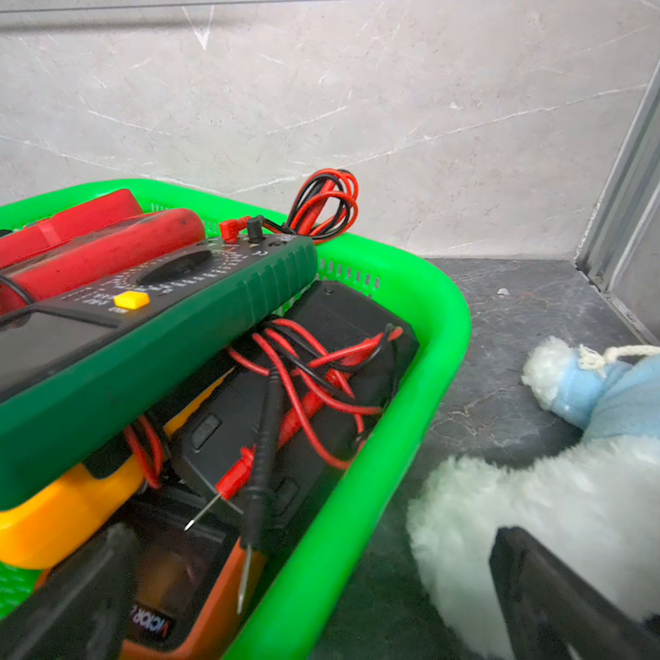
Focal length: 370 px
How would the gripper need to translate, in its own coordinates, for its tips to touch the test leads seen at column 317, row 366?
Left 0.4 centimeters / up 0.2 centimeters / forward 7.6 centimeters.
The gripper must shift which way to line up with the yellow-cased meter seen at column 42, row 524, left or right?
Left.
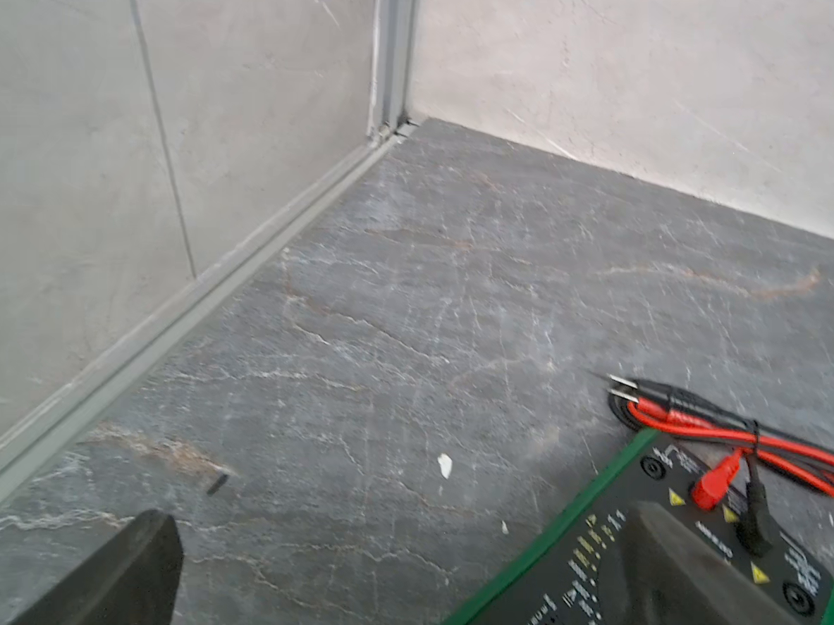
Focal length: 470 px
How would the gripper need to translate, in its own coordinates, for its tips to touch the green meter seen at column 552, row 598?
Right 5.1 centimeters / down 7.5 centimeters / forward 3.2 centimeters.
